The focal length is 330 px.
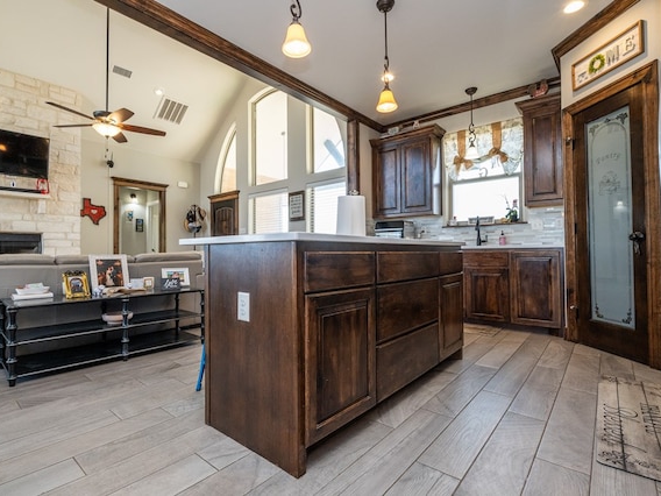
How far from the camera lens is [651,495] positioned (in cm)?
125

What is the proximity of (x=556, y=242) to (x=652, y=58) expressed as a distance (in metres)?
1.86

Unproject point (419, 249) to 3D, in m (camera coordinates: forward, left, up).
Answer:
(2.15, -0.56, -0.01)

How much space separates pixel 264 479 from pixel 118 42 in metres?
6.67

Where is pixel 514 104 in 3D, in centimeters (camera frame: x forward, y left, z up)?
(407, -219, 171)

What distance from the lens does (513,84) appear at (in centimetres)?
409

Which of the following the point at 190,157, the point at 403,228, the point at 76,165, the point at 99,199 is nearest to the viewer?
the point at 403,228

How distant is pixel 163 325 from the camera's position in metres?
3.48

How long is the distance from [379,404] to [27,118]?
6670 mm

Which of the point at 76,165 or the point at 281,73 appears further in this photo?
the point at 76,165

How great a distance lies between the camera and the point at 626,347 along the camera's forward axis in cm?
281

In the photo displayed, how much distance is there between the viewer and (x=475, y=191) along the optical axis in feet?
14.7

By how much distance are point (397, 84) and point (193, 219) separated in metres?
5.96

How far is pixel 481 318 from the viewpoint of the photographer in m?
3.90

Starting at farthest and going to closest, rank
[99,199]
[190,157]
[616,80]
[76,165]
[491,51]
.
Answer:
1. [190,157]
2. [99,199]
3. [76,165]
4. [491,51]
5. [616,80]

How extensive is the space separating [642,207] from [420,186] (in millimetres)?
2271

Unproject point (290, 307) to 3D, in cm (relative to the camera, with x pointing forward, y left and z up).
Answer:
(130, 16, -23)

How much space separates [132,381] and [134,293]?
2.65 feet

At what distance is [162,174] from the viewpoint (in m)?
7.84

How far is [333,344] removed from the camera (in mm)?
1450

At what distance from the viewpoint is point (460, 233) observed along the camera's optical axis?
457 centimetres

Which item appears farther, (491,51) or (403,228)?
(403,228)
